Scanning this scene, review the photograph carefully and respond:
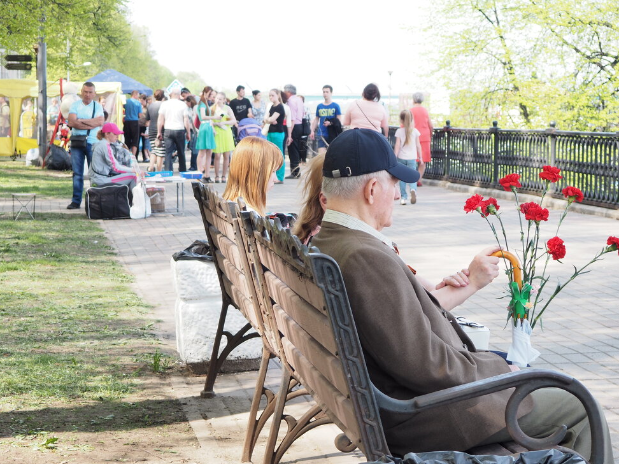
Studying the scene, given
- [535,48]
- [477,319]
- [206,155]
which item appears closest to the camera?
[477,319]

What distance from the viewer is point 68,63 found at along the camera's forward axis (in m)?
40.8

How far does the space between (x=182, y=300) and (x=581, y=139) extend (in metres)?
10.9

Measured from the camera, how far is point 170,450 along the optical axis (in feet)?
13.8

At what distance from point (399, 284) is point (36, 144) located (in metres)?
29.3

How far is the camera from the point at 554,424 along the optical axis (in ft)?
9.53

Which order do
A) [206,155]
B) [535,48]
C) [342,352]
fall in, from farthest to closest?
[535,48], [206,155], [342,352]

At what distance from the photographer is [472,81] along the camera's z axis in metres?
30.6

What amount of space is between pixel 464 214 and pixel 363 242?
11549mm

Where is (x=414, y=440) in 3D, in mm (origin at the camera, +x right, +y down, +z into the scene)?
(320, 638, 2706)

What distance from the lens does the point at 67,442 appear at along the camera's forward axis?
4257mm

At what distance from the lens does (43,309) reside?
7.21 metres

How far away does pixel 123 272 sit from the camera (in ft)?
30.1

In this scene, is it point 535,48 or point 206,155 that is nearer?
point 206,155

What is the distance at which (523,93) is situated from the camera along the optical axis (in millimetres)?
27592

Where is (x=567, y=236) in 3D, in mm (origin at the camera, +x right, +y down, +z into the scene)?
(3356, 58, 11591)

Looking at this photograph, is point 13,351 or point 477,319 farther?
point 477,319

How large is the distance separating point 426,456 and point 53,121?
92.6 ft

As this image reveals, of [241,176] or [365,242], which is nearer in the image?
[365,242]

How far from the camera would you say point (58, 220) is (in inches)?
532

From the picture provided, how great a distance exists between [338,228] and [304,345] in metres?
0.42

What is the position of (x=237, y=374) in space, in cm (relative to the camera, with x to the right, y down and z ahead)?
(-45, 89, 553)

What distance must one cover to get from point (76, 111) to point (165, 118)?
21.3 ft
